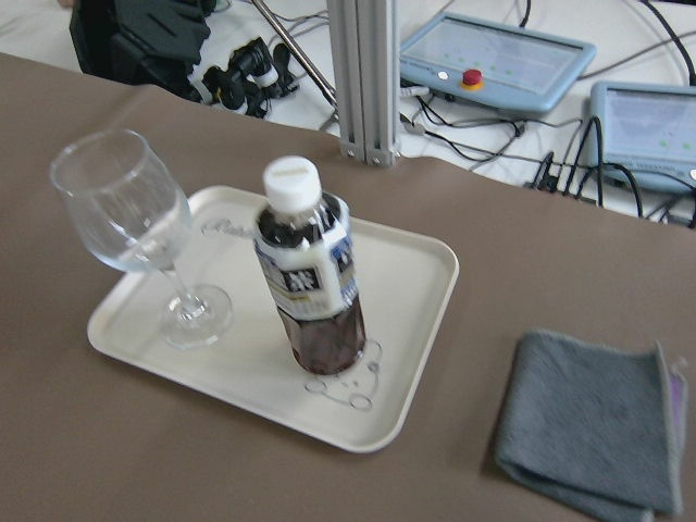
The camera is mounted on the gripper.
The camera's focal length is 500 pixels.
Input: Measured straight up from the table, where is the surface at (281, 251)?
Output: 15.5 centimeters
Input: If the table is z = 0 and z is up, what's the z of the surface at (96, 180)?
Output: 17.3 centimeters
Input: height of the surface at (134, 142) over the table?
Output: 18.8 centimeters
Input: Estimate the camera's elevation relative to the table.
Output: 39.6 centimeters
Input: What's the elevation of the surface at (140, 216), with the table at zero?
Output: 16.4 centimeters
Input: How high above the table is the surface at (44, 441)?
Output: 0.0 centimeters
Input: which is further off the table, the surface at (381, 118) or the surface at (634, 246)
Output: the surface at (381, 118)
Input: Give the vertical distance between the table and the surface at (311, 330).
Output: 7.2 centimeters
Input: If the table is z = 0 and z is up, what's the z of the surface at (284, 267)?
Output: 14.3 centimeters
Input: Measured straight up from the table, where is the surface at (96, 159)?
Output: 18.2 centimeters
